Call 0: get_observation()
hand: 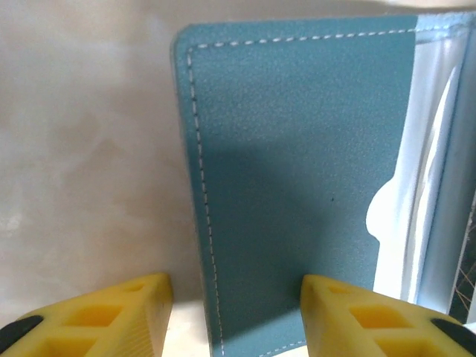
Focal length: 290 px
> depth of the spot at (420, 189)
0.099 metres.
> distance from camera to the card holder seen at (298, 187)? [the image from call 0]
0.087 metres.
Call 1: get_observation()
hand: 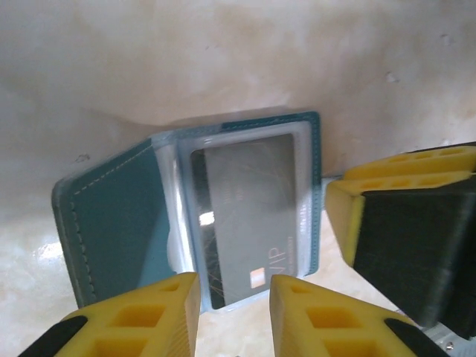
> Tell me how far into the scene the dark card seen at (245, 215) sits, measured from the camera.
0.146 metres.
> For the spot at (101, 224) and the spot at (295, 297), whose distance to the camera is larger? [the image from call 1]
The spot at (101, 224).
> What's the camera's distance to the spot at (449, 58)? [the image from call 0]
0.083 metres.
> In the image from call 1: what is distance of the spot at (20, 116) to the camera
0.110 metres.
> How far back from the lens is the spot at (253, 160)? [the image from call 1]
0.141 metres.
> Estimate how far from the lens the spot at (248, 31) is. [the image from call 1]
0.137 metres.
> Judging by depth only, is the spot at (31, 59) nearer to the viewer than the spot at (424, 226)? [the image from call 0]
Yes.
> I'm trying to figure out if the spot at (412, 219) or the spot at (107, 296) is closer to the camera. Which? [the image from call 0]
The spot at (107, 296).
